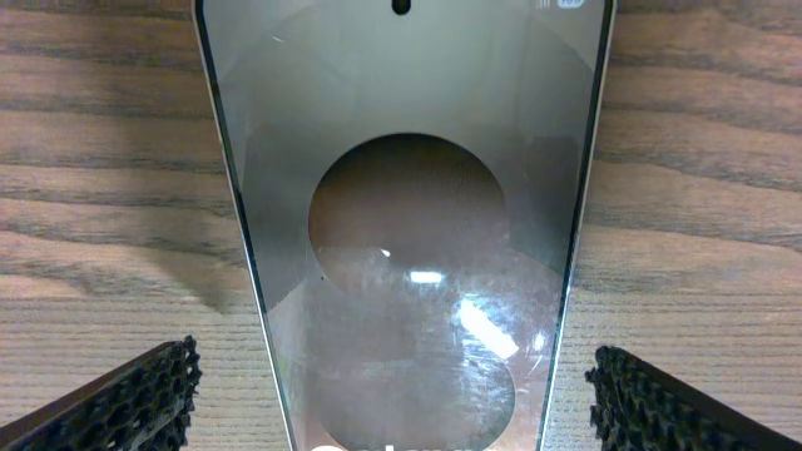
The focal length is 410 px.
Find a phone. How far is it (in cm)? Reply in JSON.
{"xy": [407, 107], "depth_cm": 8.9}
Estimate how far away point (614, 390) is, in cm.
8.8
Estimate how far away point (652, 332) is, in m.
0.120
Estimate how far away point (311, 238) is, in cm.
10.1
